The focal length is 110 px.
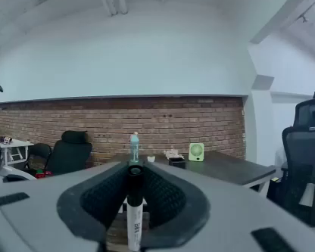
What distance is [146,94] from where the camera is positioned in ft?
3.962

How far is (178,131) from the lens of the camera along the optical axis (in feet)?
4.561

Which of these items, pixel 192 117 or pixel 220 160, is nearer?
pixel 220 160

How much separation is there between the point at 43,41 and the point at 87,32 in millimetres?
905

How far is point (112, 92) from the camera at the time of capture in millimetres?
1160

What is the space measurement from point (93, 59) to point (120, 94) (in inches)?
23.97

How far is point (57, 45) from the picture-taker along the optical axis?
103.3 centimetres

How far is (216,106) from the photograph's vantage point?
4.768 feet

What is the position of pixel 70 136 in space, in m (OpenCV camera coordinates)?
(-0.993, 0.155, 1.094)

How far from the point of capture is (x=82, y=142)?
1.118 metres

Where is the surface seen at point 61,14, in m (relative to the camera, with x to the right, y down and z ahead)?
(-1.665, -1.968, 1.002)

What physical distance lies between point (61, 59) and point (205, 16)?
2325 mm

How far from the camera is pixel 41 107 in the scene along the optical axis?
45.75 inches

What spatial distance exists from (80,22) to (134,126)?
1.819 metres

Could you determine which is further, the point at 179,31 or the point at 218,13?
the point at 218,13

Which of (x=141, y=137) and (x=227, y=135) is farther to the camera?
(x=227, y=135)

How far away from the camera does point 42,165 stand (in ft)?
3.805
